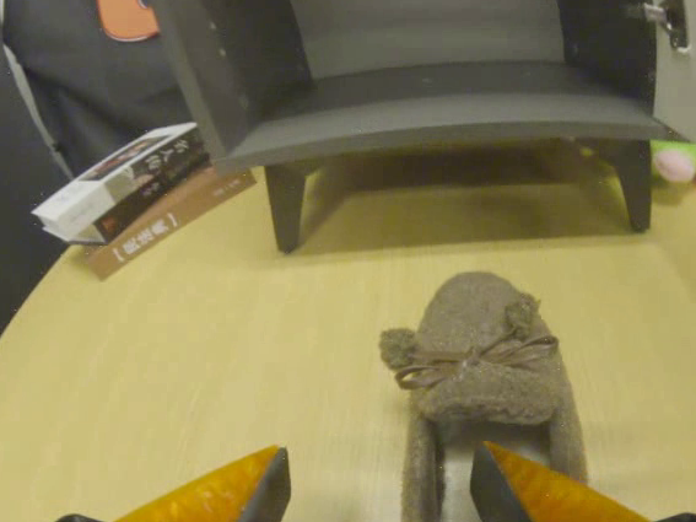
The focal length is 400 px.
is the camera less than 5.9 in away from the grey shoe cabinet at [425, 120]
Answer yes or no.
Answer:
No.
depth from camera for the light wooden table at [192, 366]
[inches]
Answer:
11.8 in.
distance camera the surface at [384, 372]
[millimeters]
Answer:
259 mm.
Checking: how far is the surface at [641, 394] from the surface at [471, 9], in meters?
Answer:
0.562 m.
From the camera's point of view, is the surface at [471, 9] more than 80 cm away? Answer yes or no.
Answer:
No.
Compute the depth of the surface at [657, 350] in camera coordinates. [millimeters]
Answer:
208 mm.
